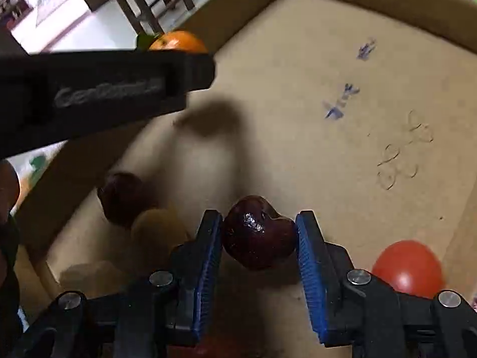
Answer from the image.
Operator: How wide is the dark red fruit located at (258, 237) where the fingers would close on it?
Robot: About 2.8 cm.
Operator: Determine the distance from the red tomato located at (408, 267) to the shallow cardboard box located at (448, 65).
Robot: About 13.7 cm.
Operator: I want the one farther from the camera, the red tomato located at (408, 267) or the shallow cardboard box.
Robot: The shallow cardboard box.
